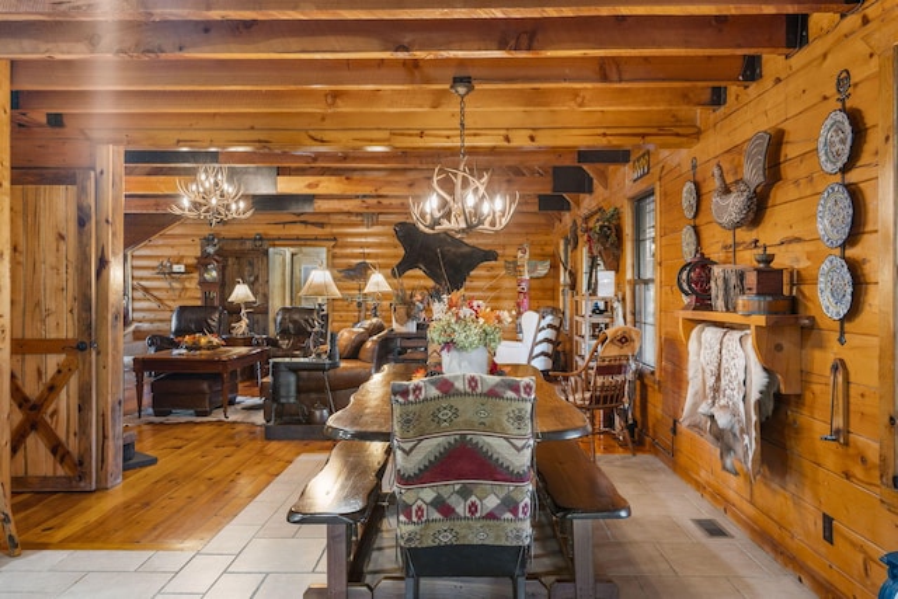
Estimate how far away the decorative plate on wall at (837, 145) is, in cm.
230.7
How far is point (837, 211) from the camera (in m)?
2.299
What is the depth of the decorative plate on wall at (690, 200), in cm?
386.1
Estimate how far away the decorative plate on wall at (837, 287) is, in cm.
231.0
